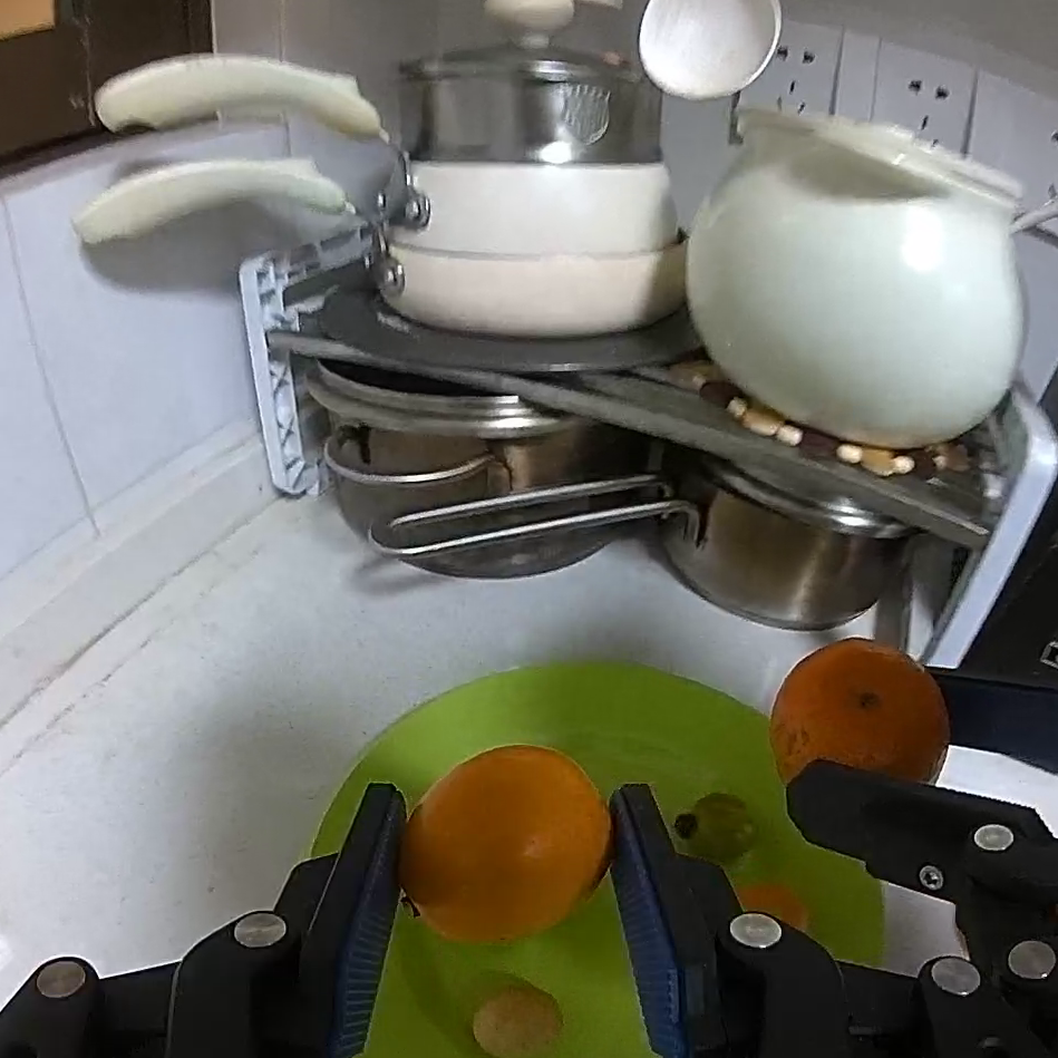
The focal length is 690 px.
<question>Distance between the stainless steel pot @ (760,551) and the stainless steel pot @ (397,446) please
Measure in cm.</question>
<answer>19.1 centimeters.</answer>
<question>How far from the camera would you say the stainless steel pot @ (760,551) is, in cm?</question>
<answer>33.5 centimeters.</answer>
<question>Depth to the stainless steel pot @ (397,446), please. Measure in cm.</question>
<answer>32.7 centimeters.</answer>
